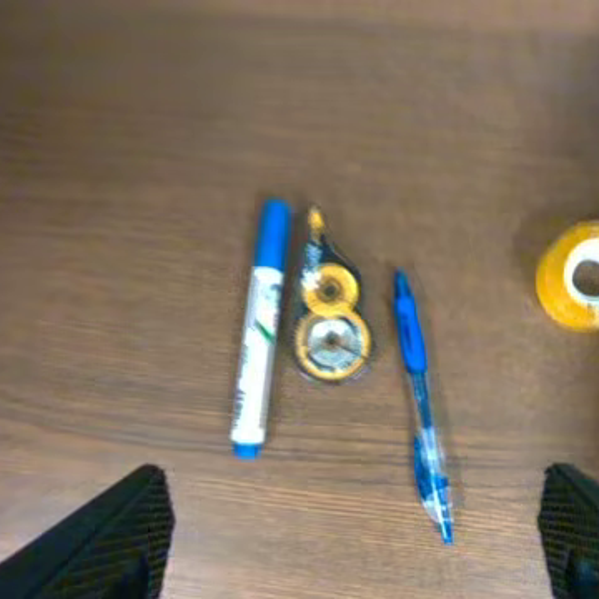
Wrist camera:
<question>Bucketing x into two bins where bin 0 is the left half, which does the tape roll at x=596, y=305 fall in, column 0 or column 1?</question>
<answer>column 1</answer>
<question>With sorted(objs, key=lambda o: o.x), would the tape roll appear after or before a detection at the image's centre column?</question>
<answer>after</answer>
